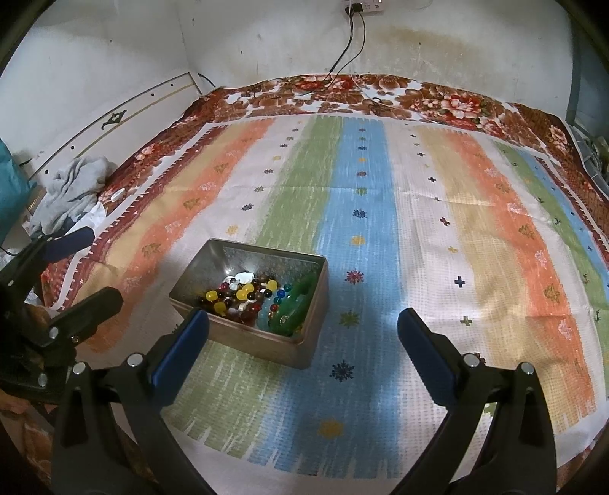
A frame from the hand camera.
What is the distance between the camera and pixel (249, 281) in cm? No need to be exact. Answer in a sentence. The camera is 27 centimetres from pixel (249, 281).
For this image, determine the depth of pixel (325, 89). (in cm) No need to be exact. Tell me briefly. Maybe 85 centimetres.
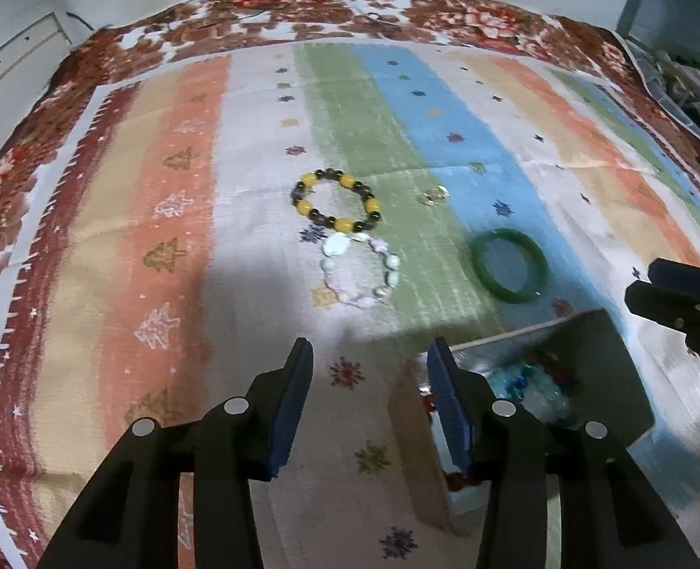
What is the distance between the camera and pixel (419, 530) in cm? No need to be exact. Answer in a sentence. The camera is 15 centimetres from pixel (419, 530).
For this image, determine the depth of pixel (456, 108). (in cm) No need to be exact. Tell me briefly. Maybe 39 centimetres.
